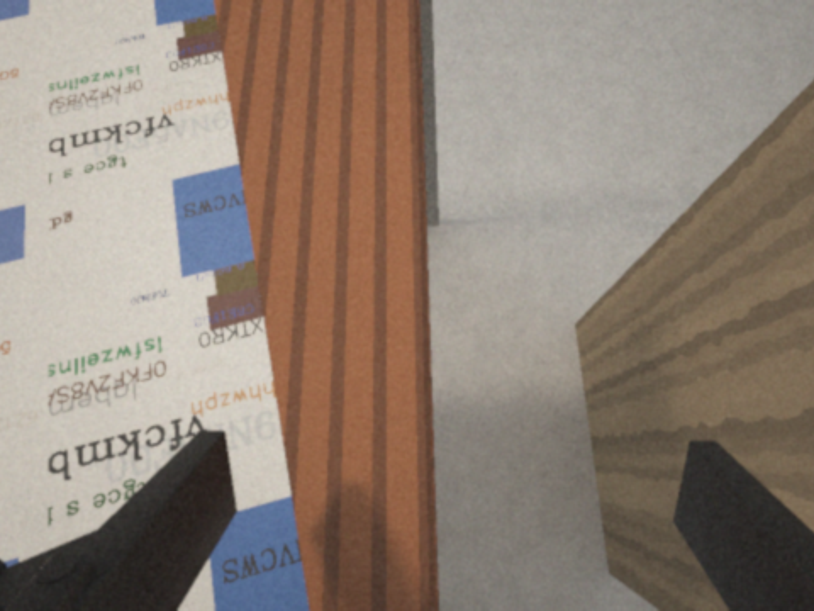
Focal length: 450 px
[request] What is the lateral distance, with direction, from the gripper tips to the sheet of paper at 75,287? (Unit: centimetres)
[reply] Just about 13.4 centimetres left.
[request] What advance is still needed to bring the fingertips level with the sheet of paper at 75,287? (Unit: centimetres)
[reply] Roughly 6.2 centimetres.
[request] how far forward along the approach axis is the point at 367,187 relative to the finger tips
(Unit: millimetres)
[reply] About 86 millimetres along the axis.
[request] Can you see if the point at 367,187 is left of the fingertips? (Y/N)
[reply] Y
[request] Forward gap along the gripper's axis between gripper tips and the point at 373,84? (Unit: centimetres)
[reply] 11.5 centimetres from the fingertips.
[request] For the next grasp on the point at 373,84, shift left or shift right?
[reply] It's left for the point at 373,84.
